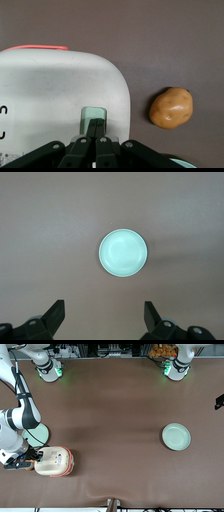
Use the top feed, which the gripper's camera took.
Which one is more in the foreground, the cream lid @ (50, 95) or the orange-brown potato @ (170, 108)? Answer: The cream lid.
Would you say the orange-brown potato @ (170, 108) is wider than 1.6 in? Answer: Yes.
